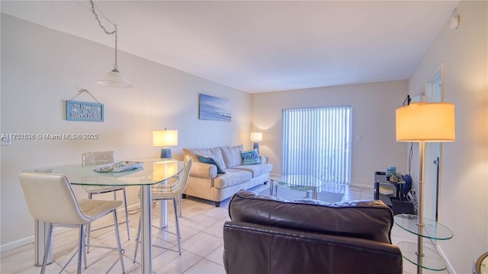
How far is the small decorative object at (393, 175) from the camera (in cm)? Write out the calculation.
Edges: (392, 165), (392, 182)
Real span ≈ 26.6 cm
Span in pixels = 182 - 165 = 17 px
Focal length ≈ 220 px
Distance = focal length * real span / span in pixels = 220 * 26.6 / 17 = 344.2 cm
